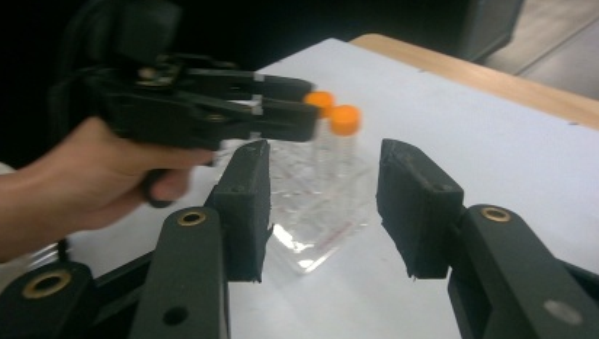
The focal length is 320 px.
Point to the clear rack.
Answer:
[314, 213]

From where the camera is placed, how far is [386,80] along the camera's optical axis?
1.517 ft

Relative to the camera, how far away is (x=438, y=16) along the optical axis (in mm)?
1336

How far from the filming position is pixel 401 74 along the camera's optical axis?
0.468 m

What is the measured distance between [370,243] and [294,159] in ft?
0.324

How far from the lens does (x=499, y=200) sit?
0.290 m

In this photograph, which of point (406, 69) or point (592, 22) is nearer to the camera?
point (406, 69)

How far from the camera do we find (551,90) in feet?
1.422

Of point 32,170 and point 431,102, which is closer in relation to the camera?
point 32,170

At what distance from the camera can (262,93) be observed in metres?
0.234

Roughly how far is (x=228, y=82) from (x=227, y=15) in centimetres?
69.3

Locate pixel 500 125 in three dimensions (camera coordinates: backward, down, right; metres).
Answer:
(-0.363, -0.051, 0.234)

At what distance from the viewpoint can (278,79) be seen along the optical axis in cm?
23.2

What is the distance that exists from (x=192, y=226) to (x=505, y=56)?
7.420ft

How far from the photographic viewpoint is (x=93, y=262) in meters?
0.290

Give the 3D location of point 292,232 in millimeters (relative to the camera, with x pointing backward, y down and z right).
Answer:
(-223, 44, -4)

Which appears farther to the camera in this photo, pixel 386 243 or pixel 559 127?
pixel 559 127

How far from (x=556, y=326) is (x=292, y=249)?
9.33 inches
